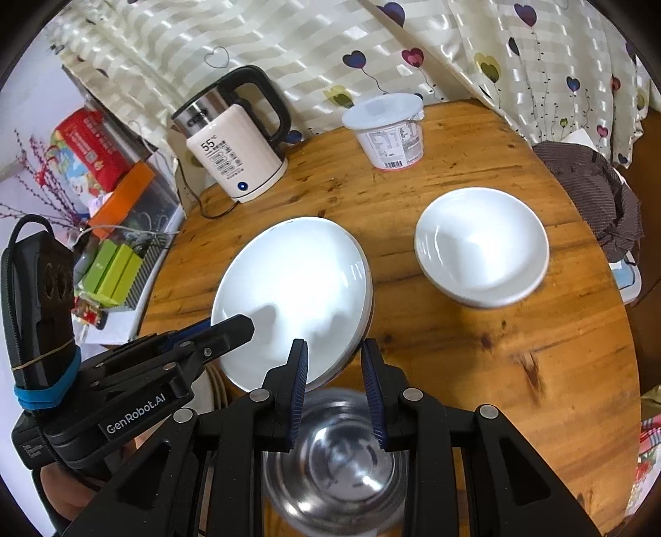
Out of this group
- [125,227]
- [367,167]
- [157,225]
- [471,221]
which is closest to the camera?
[471,221]

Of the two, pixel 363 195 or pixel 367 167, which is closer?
pixel 363 195

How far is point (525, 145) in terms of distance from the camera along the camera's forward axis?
262 millimetres

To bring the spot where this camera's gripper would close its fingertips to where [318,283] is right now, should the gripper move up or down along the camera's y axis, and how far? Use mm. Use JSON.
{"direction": "up", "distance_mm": 34}

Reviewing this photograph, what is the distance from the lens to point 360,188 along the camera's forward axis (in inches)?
13.63

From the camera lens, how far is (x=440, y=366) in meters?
0.188

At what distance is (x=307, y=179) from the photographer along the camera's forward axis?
1.371 feet

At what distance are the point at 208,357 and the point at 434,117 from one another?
514 mm

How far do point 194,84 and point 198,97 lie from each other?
0.471ft

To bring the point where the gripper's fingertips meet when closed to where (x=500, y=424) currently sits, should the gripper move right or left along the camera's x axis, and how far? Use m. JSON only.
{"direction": "right", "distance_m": 0.052}

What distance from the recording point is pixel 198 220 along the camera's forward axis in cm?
54.2

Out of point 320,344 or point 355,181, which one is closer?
point 320,344

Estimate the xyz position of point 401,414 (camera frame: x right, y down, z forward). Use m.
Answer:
(0.023, 0.044, 0.071)

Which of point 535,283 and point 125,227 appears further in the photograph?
point 125,227

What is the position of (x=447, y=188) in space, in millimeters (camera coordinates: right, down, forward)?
(147, -115, 281)

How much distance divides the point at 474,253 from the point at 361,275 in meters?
0.135

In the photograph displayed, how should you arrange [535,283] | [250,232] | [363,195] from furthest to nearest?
1. [250,232]
2. [363,195]
3. [535,283]

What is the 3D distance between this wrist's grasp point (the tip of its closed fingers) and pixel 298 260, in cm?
7.2

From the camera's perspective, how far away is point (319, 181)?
1.309 ft

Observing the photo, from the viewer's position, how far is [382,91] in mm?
440

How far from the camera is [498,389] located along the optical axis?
6.14 inches

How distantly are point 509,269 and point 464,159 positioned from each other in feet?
0.672

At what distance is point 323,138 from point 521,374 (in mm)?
541

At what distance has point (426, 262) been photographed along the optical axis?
17.8 cm

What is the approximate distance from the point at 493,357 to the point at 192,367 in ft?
0.699

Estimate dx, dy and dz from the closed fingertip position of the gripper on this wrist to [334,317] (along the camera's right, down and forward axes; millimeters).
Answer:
(2, -12, 34)

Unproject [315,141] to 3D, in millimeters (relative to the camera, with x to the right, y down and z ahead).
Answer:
(-33, -306, 500)
